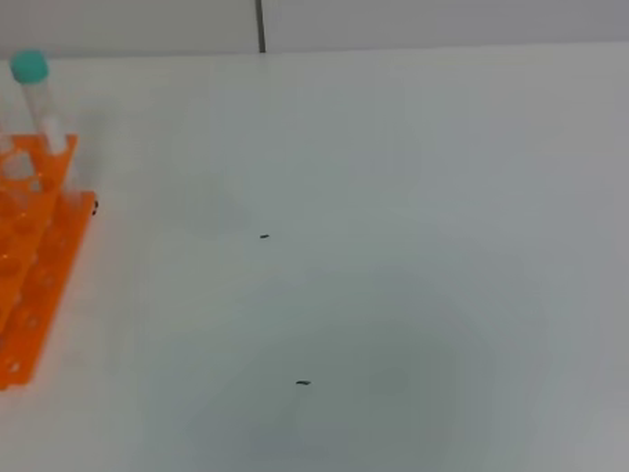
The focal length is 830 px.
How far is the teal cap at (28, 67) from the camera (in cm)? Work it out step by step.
Real size ~ 2.2 cm
Edges: (10, 67), (47, 67)
Size in pixels = 47 - 10 = 37 px
Distance from the camera = focal length * real size / size in pixels = 830 * 2.2 / 37 = 49.4 cm
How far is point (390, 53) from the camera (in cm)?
69.8
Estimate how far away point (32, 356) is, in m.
0.50
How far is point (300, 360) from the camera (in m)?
0.48
